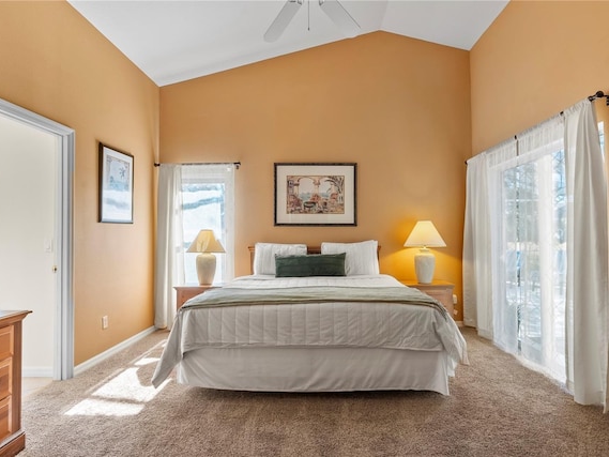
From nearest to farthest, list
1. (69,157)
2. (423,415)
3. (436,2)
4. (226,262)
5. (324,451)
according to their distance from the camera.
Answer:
(324,451), (423,415), (69,157), (436,2), (226,262)

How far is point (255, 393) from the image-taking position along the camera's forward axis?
270cm

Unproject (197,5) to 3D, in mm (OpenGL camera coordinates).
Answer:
(-934, 1950, -3352)

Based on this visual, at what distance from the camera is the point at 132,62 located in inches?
164

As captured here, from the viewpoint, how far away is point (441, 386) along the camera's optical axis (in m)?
2.52

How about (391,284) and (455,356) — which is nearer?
(455,356)

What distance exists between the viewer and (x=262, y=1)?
11.4 feet

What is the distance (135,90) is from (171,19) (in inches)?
42.8

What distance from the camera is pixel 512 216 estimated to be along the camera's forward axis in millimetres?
3584

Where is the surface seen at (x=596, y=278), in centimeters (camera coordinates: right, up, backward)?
(187, -32, -235)

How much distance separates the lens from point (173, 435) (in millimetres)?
2155

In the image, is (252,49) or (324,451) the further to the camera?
(252,49)

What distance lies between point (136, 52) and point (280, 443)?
3.91 meters

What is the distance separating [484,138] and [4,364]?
4614 millimetres

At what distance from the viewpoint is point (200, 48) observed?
161 inches

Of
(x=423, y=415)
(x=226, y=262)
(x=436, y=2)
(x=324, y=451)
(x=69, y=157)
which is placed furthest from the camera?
(x=226, y=262)

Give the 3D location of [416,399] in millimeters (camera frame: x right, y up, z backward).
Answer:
(757, -1151, -2519)

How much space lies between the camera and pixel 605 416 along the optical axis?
2248mm

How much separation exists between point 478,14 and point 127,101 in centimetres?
384

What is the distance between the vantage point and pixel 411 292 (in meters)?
2.83

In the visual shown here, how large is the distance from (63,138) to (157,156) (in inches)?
67.3

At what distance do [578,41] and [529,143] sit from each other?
818 mm

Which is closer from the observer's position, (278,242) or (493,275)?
(493,275)
